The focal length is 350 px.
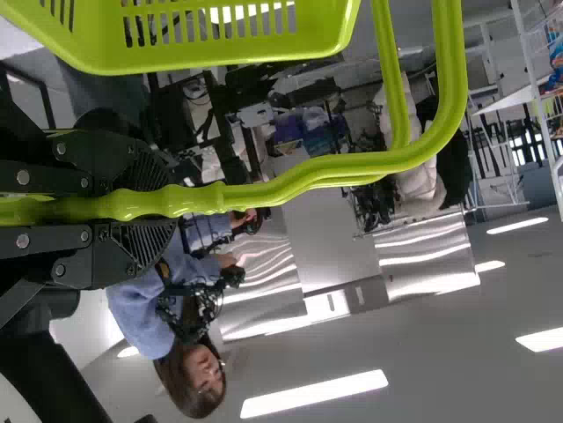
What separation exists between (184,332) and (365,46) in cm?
255.3

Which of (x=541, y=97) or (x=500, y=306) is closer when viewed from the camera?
(x=541, y=97)

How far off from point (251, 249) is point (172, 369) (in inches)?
109.99

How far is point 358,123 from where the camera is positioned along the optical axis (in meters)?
3.246

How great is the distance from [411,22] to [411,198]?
1577 mm

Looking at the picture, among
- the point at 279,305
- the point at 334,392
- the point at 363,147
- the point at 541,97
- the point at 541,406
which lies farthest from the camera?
the point at 279,305

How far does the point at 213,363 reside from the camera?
3.764 feet

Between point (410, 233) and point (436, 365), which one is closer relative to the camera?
point (436, 365)

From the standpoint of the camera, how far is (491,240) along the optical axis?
259.08 inches

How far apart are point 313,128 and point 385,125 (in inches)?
46.06

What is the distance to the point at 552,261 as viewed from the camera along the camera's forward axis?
465.4 centimetres

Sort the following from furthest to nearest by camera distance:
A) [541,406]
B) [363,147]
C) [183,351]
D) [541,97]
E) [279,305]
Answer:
[279,305]
[363,147]
[541,406]
[541,97]
[183,351]

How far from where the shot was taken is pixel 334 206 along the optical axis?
397.4 cm

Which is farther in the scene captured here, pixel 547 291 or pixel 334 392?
pixel 547 291

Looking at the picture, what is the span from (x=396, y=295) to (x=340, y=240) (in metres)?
0.860

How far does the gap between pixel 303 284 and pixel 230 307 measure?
88.5 centimetres

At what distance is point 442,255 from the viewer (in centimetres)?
374.0

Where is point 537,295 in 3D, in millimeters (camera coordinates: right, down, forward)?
(2795, 954, 3730)

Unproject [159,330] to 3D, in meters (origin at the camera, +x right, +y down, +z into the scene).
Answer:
(-0.387, 0.392, 1.099)

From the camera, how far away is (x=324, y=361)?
11.185 feet

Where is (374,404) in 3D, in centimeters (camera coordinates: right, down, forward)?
(69.4, 146.0, 254.4)

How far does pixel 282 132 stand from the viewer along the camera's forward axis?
424.0cm

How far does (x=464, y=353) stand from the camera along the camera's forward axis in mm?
2935
